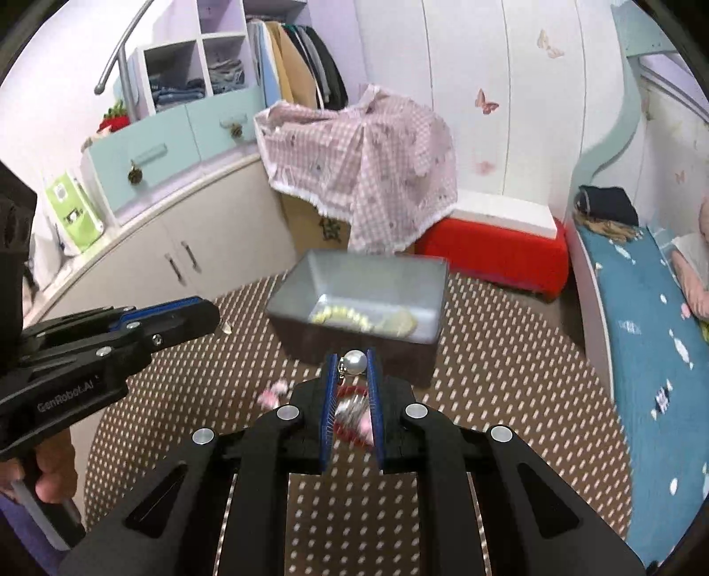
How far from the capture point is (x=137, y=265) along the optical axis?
0.628 meters

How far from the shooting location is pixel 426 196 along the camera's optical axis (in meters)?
1.105

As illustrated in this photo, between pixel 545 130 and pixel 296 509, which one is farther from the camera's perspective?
pixel 545 130

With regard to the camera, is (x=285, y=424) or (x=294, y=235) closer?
(x=285, y=424)

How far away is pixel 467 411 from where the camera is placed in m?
0.197

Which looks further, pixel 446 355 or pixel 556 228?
pixel 556 228

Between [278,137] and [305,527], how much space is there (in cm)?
106.5

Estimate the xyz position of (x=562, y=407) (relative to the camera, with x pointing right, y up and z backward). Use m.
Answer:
(0.189, -0.099, -0.174)

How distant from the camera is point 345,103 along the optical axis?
121.8 cm

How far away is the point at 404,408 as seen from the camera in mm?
78

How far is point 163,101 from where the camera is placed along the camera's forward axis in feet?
1.930

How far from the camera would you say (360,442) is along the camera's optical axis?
19.4 cm

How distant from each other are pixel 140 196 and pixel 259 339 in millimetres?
774

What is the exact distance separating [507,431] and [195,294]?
96.9 centimetres

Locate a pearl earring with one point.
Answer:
(354, 363)

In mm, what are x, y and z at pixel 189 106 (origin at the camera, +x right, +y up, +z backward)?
(-563, 667, -671)

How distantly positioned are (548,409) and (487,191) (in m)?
1.433

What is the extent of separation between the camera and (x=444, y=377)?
22.7 cm
